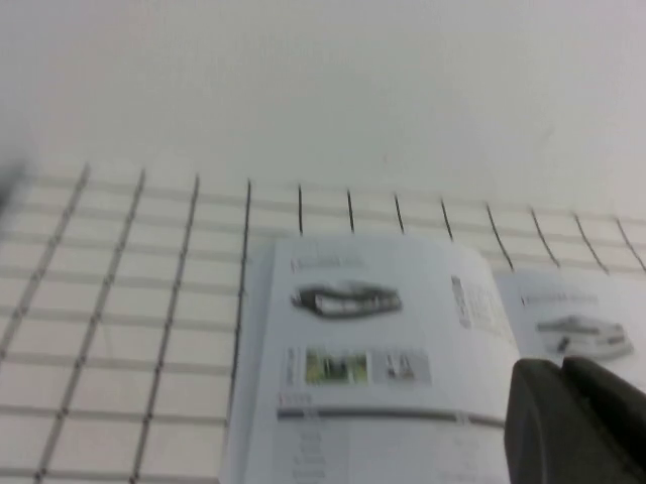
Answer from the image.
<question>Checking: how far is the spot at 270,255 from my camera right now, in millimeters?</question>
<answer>Roughly 552 mm</answer>
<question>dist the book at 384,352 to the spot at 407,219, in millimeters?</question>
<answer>Roughly 200 mm</answer>
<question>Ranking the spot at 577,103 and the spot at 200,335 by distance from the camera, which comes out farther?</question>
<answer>The spot at 577,103</answer>
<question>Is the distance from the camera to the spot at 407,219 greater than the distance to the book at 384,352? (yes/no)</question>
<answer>Yes</answer>
